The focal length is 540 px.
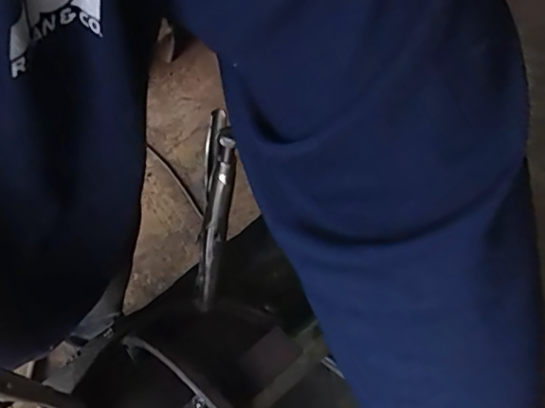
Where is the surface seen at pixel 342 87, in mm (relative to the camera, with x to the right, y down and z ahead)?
(24, -42, 201)

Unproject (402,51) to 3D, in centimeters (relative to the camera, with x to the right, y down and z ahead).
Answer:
(4.2, -5.1, 19.2)

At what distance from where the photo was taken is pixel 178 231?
4.513 ft

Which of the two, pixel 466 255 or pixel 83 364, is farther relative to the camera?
pixel 83 364

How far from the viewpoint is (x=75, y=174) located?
27.0 cm

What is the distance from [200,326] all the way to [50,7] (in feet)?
0.95

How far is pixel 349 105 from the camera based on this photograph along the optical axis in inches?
8.04

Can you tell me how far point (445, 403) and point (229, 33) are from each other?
190mm

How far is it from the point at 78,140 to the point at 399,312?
16.9 centimetres

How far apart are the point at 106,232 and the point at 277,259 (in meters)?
0.19

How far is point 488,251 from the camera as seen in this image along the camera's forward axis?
0.23 m

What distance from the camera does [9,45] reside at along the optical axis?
18.4cm

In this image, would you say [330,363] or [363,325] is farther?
[330,363]

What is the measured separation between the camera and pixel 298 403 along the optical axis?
1.462 ft

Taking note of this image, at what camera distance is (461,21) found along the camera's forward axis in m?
0.19

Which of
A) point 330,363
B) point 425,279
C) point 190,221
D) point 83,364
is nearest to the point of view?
point 425,279

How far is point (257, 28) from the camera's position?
0.21 m

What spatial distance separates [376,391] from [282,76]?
0.17m

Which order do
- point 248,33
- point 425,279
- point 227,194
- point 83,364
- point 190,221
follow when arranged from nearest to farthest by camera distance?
point 248,33 < point 425,279 < point 227,194 < point 83,364 < point 190,221

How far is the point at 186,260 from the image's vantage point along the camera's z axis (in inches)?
53.21

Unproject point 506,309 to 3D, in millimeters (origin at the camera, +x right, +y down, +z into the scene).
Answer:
(95, 44, 238)

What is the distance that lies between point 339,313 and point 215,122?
14.9 centimetres
